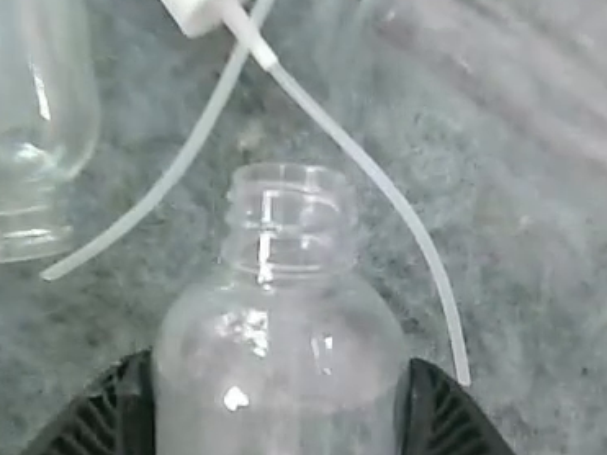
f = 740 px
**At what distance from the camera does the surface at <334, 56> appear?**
7.1 in

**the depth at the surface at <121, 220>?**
7.4 in

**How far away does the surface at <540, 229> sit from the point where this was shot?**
6.9 in

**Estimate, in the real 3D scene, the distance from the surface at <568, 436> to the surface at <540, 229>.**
2.0 in

